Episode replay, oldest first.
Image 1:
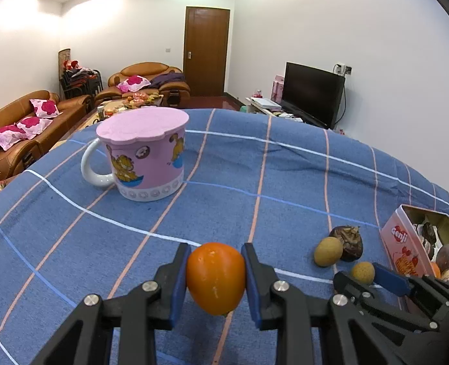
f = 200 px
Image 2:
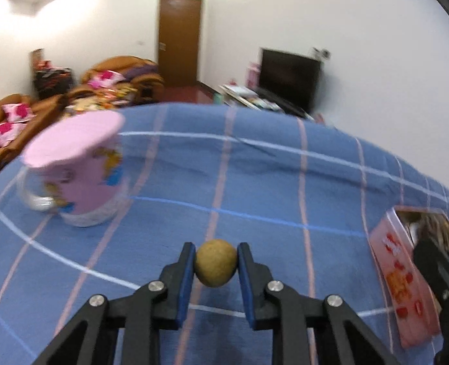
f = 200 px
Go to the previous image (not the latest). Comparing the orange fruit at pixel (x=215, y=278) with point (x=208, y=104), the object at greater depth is point (x=208, y=104).
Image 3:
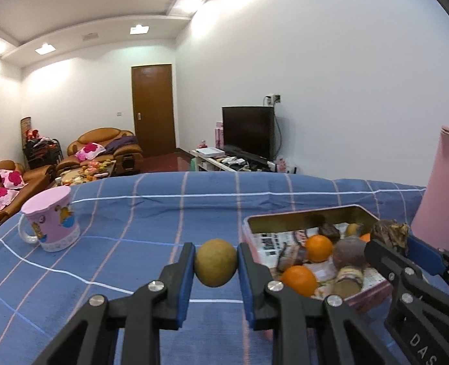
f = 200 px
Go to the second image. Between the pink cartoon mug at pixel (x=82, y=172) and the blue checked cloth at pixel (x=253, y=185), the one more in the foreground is the pink cartoon mug.
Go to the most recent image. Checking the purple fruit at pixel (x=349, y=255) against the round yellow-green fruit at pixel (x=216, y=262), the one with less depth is the round yellow-green fruit.
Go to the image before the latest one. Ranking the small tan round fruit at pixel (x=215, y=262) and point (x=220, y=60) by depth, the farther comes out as point (x=220, y=60).
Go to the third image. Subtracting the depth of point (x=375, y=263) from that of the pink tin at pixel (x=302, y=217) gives 159mm.
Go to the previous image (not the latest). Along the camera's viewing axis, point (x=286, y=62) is 1396mm out.
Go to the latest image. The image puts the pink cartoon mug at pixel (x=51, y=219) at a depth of 208mm.
